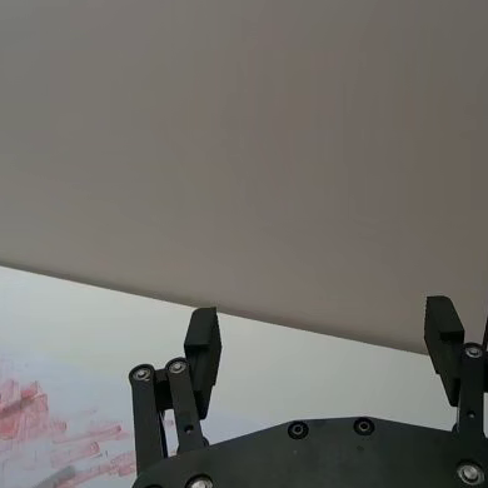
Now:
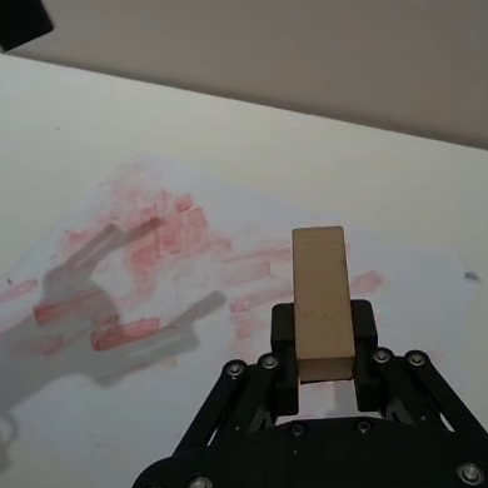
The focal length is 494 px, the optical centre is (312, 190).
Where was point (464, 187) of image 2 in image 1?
[282, 366]
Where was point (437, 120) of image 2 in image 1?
[268, 312]
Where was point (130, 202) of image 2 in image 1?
out of view
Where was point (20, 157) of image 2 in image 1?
out of view
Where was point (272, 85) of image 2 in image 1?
[132, 284]
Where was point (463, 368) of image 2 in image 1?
out of view
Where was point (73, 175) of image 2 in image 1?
out of view
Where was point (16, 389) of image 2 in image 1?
out of view
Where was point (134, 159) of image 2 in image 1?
out of view
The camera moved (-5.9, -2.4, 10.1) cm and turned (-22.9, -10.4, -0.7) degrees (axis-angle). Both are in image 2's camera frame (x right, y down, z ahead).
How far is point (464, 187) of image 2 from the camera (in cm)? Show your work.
In image 1: (282, 366)
Lens distortion: small
Without the rotation = (282, 366) rotated by (22.9, 10.4, 0.7) degrees = (371, 162)
Shift in x = 371 - 464 = -93 px
Pixels from centre = 371 - 312 = 59 px
Depth = (focal length × move right - pixels from centre × move ahead) / shift = (494 × (-5.9) - 59 × 10.1) / (-93) = (-2914.6 - 595.9) / (-93) = -3510.5 / (-93) = 37.7 cm
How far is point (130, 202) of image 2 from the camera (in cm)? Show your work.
In image 1: out of view, so can't triangulate
Depth by eye ≈ 37.5 cm
